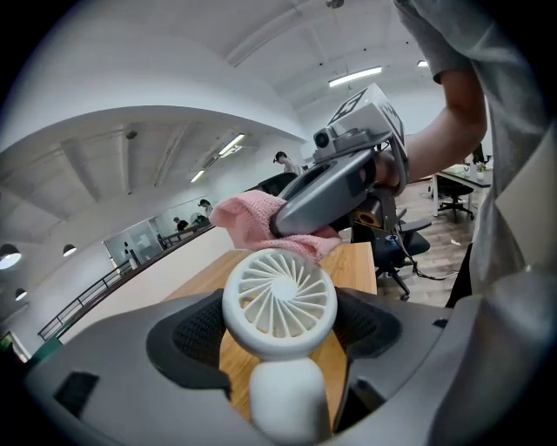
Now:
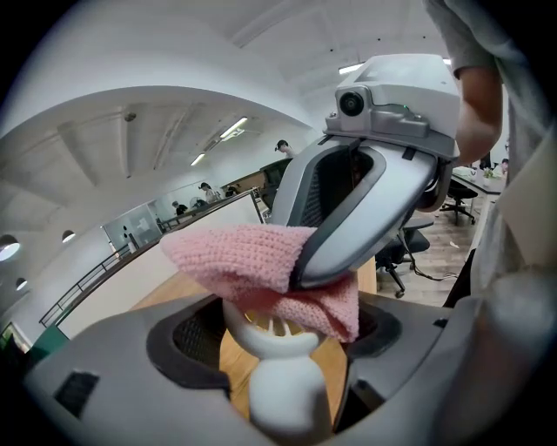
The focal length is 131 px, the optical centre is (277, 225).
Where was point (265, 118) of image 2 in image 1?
[261, 134]
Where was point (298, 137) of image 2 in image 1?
[294, 149]
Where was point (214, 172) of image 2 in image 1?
[213, 189]
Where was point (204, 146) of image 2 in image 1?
[203, 163]
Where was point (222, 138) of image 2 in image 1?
[220, 154]
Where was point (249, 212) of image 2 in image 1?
hidden
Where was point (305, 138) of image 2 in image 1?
[301, 151]
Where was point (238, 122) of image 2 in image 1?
[236, 139]
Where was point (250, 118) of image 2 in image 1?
[247, 135]
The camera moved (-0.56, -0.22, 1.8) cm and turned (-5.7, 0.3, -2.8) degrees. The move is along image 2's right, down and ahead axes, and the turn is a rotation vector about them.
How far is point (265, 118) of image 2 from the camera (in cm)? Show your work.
Same point in image 1: (261, 134)
Lens distortion: too large to triangulate
Depth by eye ≈ 369.1 cm
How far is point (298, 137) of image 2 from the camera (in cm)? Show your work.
Same point in image 1: (294, 149)
Lens distortion: too large to triangulate
Depth by eye ≈ 376.0 cm
